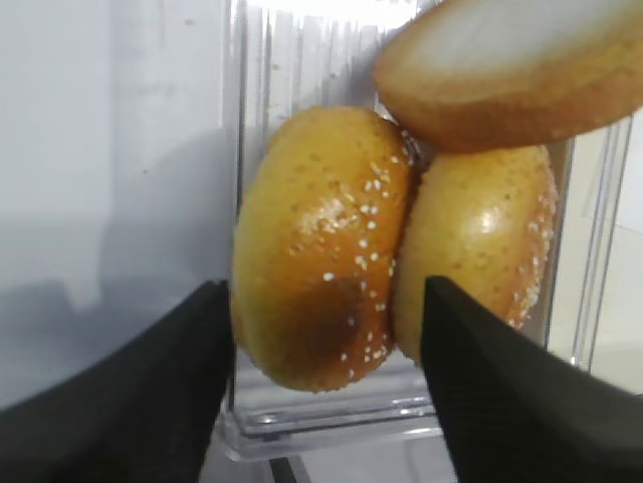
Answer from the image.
Could you estimate how far pixel 151,204 is from the camera in mm? Format: JSON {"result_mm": 179}
Which one is deeper in the image, pixel 251,372 or pixel 35,278? Format: JSON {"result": "pixel 251,372"}
Of pixel 375,118 and pixel 209,229, which lies nearer to the camera? Format: JSON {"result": "pixel 375,118"}
Is pixel 519,307 more than 260 millimeters from where the picture was taken? Format: JSON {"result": false}
Pixel 367,367 is less than 200 millimeters from camera, true? Format: JSON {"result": true}
For the log: distance between pixel 151,204 and pixel 367,367 in mm? Format: JSON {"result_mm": 95}
For the log: distance between pixel 35,278 and pixel 209,229 in mm? Format: JSON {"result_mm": 61}
